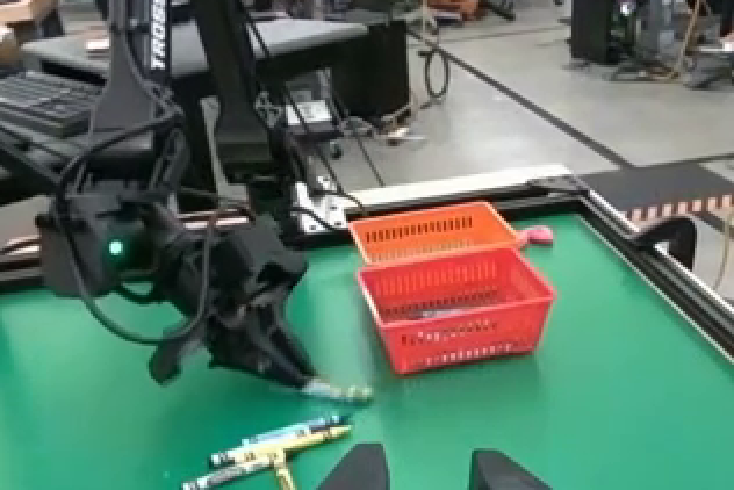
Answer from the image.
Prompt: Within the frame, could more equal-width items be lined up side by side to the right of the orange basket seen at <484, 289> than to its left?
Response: no

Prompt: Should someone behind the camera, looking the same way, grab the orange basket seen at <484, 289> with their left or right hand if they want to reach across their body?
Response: left

